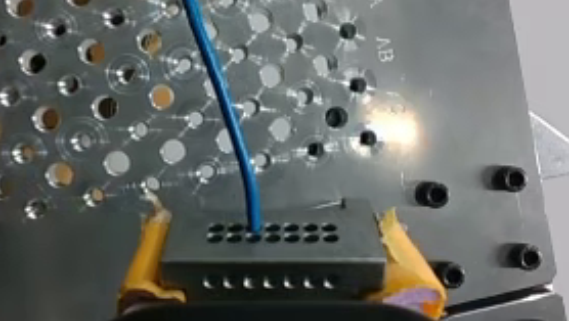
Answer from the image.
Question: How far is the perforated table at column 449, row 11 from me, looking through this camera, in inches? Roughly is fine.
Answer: 9 inches

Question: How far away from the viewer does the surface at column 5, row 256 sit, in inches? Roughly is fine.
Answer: 8 inches

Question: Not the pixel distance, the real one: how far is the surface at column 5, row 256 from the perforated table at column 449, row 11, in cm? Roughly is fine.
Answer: 18 centimeters

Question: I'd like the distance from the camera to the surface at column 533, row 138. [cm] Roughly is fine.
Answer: 24 centimeters

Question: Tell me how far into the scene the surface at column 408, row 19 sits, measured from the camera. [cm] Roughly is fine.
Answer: 23 centimeters

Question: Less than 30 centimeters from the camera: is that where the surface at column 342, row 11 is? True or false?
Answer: true

